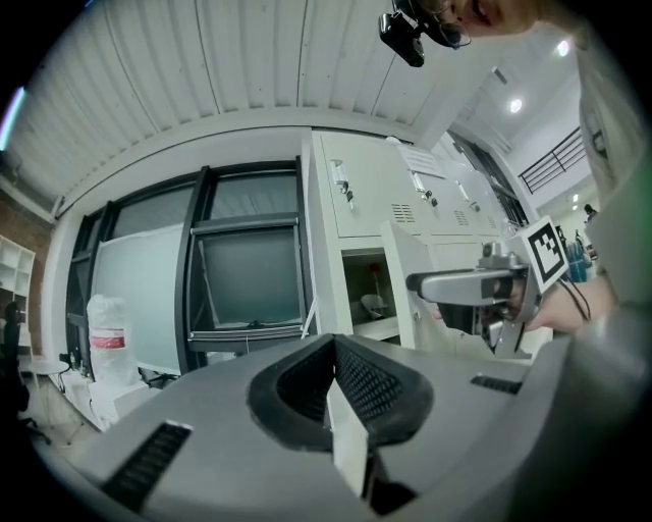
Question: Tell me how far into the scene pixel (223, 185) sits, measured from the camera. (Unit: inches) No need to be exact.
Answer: Somewhere near 51 inches.

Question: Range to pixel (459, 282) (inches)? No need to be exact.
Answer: Approximately 5 inches.

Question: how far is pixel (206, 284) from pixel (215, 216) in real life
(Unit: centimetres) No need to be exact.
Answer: I get 63 centimetres.

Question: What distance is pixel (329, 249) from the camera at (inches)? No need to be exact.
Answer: I'd estimate 14 inches.

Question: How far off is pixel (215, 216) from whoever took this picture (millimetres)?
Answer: That's 1209 millimetres.

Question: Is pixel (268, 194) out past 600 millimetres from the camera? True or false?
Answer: true

